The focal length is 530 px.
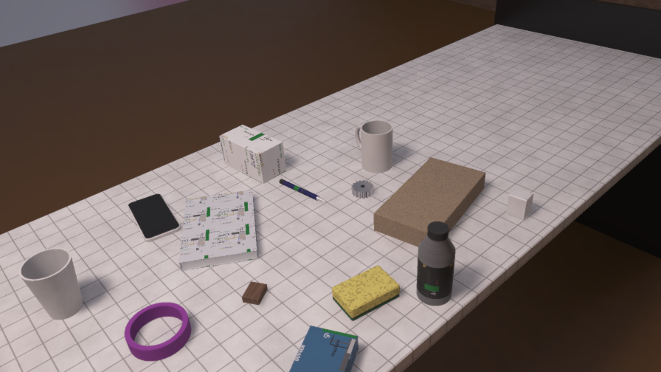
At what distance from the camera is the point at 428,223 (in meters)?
0.915

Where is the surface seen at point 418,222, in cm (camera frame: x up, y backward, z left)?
(-6.3, -91.8, -15.3)

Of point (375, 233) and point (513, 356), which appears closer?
point (375, 233)

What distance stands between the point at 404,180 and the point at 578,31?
101.1 cm

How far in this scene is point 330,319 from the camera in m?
0.798

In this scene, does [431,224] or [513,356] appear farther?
[513,356]

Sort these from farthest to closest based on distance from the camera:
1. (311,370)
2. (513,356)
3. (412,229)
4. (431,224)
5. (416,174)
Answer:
(513,356) > (416,174) > (412,229) > (431,224) > (311,370)

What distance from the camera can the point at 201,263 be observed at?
2.990ft

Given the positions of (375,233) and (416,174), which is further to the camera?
(416,174)

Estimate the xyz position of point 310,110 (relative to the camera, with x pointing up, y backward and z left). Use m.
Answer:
(0.202, -1.411, 0.052)

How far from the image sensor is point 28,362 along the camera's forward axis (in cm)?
76.6

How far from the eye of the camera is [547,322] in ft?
5.298

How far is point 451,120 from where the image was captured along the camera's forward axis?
1313mm

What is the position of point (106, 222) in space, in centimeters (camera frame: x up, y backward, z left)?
(-7.2, -104.2, 44.1)

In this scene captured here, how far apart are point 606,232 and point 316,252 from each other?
143.9 cm

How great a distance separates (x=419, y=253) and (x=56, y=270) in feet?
1.883

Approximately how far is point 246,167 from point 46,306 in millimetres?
474

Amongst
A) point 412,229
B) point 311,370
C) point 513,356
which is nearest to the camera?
point 311,370

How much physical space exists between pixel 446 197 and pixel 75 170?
7.040ft

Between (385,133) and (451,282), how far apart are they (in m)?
0.389

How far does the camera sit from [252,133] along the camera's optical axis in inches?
45.61

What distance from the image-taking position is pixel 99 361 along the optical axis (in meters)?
0.760

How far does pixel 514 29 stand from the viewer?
1855mm
